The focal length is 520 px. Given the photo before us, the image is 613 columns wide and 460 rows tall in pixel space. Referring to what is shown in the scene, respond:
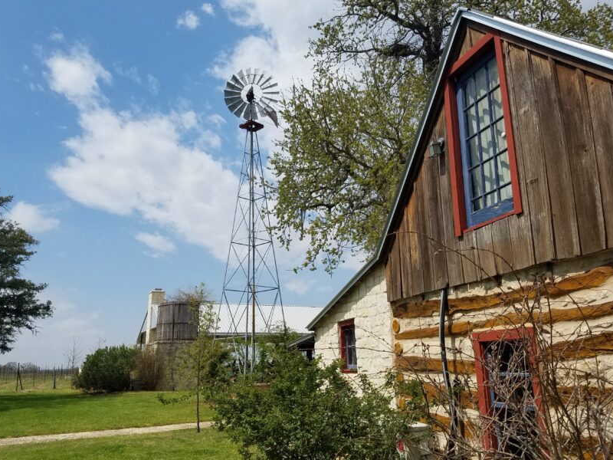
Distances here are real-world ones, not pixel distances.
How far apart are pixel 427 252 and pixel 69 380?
160 feet

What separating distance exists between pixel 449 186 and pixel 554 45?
223 centimetres

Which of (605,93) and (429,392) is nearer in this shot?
(605,93)

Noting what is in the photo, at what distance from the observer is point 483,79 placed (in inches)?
260

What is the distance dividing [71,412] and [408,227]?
60.5ft

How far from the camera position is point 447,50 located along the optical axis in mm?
7044

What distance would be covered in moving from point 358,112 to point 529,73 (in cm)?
1133

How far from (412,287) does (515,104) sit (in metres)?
3.10

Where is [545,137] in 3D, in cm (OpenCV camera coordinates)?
(246, -95, 528)

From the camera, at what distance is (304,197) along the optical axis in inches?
702

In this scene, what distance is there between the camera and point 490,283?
6175 mm

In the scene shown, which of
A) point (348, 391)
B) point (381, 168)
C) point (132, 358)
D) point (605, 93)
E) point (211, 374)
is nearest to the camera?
point (605, 93)

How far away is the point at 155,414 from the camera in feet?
63.5

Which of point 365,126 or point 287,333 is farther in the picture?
point 287,333

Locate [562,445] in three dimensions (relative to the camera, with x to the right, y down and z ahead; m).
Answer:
(1.46, 1.23, 2.93)

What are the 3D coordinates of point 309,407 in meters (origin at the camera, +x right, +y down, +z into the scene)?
(0.04, 2.25, 6.57)

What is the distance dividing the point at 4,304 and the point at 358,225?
81.9ft

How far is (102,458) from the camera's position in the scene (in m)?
11.3

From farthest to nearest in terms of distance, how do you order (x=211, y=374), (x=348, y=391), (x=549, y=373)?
1. (x=211, y=374)
2. (x=348, y=391)
3. (x=549, y=373)

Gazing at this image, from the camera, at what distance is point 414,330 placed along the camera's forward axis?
307 inches

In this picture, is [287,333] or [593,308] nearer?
[593,308]

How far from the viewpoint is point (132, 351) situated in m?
31.0

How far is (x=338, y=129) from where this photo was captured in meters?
17.0
